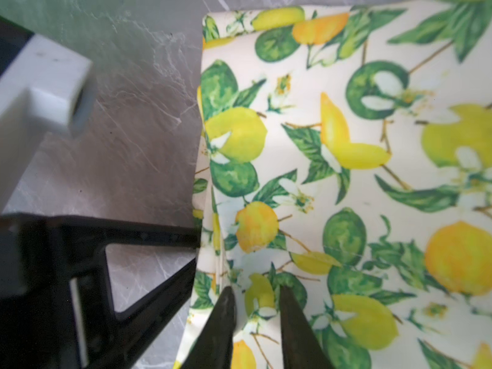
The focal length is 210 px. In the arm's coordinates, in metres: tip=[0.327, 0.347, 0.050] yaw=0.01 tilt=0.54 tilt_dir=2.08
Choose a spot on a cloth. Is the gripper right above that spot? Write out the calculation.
Cloth: pixel (377, 177)
Spot straight below the gripper: (262, 289)
Error right in the image ≈ 0.051 m
Error up in the image ≈ 0.052 m
Image right, in the arm's axes = (cos(yaw), sin(yaw)) = (cos(0.01), sin(0.01)) = (1.000, 0.010)
Image up, in the arm's axes = (-sin(yaw), cos(yaw)) = (-0.010, 1.000)
Move = error right × image right + error up × image up = 0.051 × (1.000, 0.010) + 0.052 × (-0.010, 1.000) = (0.050, 0.053) m
Target = tip + move = (0.327, 0.347) + (0.050, 0.053) = (0.377, 0.400) m
Distance to move = √(0.050² + 0.053²) = 0.073 m
Lined up (within 0.02 m)? 0.073 ≥ 0.02, so no
